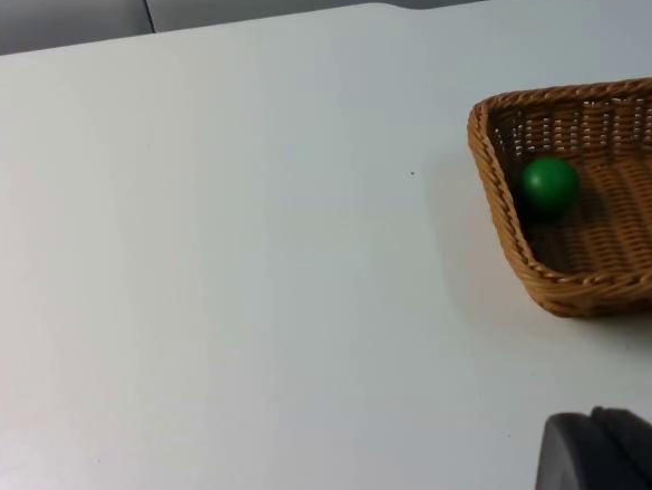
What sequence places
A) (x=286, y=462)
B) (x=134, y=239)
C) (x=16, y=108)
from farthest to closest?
1. (x=16, y=108)
2. (x=134, y=239)
3. (x=286, y=462)

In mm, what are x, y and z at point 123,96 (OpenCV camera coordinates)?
(-197, -144, 675)

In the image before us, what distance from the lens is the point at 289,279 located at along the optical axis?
49.9 centimetres

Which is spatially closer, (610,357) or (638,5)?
(610,357)

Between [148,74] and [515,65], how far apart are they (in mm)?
361

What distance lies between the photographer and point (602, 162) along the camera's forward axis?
0.547 meters

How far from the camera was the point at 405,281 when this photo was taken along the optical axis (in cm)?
49.0

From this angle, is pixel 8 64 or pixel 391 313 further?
pixel 8 64

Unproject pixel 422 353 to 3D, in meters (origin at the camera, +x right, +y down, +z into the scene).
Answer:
(0.064, 0.071, 0.447)

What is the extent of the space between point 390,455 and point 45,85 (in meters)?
0.521

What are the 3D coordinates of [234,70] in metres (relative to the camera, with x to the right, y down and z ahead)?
(-0.091, -0.173, 0.690)

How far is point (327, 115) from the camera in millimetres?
630

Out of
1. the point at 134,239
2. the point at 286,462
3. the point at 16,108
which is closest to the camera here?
the point at 286,462

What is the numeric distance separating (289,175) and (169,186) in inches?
3.95

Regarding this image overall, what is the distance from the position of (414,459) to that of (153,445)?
157mm

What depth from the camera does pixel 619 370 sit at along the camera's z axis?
1.401ft

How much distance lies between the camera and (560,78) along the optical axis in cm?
63.8

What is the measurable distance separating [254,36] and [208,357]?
0.402 metres

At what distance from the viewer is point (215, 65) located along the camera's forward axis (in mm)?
699

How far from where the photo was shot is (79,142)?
0.631 metres

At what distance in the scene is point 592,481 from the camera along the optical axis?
0.303 ft

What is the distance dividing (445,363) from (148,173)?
30.8 centimetres

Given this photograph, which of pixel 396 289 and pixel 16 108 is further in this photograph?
pixel 16 108
